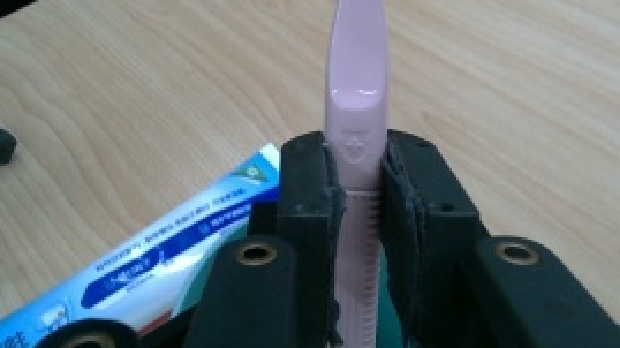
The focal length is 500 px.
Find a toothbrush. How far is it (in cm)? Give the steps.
Pixel: (356, 116)
Opposite edges: (328, 143), (383, 144)
Span in pixels = √((383 − 328)² + (144 − 143)²) = 55 px
Real span ≈ 1.0 cm
Depth = focal length × real span / span in pixels = 500 × 1.0 / 55 = 9.1 cm
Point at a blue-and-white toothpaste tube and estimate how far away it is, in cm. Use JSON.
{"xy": [125, 289], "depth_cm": 22.1}
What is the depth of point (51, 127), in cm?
33.0
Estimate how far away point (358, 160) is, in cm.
9.3
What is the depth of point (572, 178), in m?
0.264
